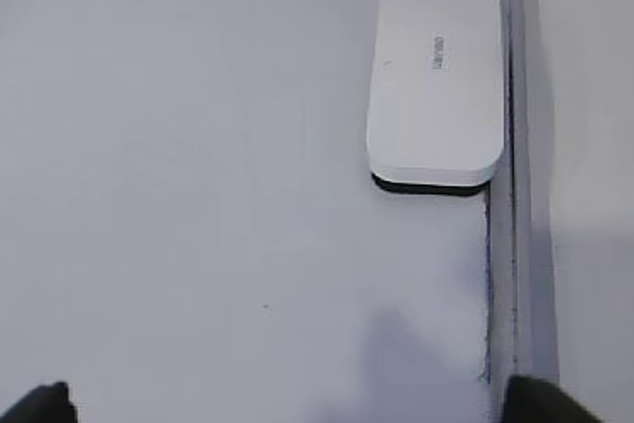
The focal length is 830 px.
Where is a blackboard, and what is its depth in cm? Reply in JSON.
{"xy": [504, 136], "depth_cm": 41.2}
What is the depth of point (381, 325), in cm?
35.0
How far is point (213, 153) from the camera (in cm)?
41.6
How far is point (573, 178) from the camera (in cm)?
40.4
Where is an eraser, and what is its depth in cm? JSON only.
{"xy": [437, 85], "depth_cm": 40.2}
